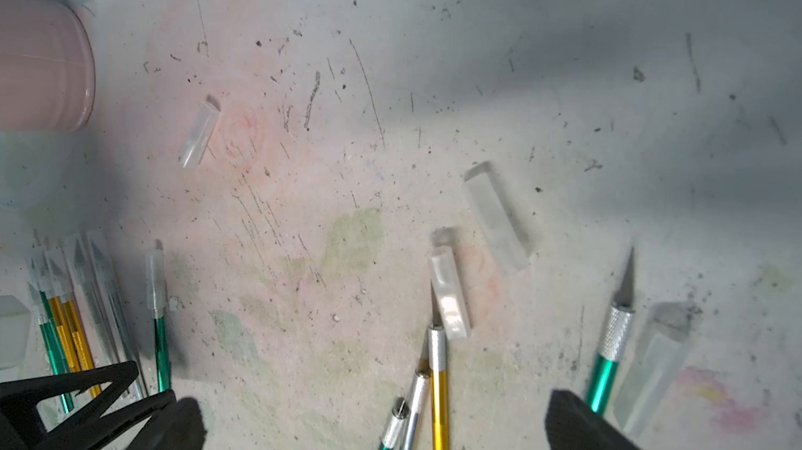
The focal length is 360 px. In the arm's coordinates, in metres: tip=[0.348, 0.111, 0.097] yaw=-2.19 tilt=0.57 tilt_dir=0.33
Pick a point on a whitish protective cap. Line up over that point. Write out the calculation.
Whitish protective cap: pixel (198, 140)
Where the gripper would land: (447, 301)
Error right in the image ≈ -0.159 m
Error up in the image ≈ 0.068 m
Image right, in the arm's axes = (cos(yaw), sin(yaw)) = (cos(-2.19), sin(-2.19)) = (-0.580, -0.814)
Image up, in the arm's axes = (-sin(yaw), cos(yaw)) = (0.814, -0.580)
Move = error right · image right + error up · image up = -0.159 · (-0.580, -0.814) + 0.068 · (0.814, -0.580) = (0.148, 0.090) m
Target = tip + move = (0.348, 0.111) + (0.148, 0.090) = (0.496, 0.201) m
Distance to move = √(0.148² + 0.090²) = 0.173 m
Already lined up (within 0.02 m)? 0.173 ≥ 0.02, so no
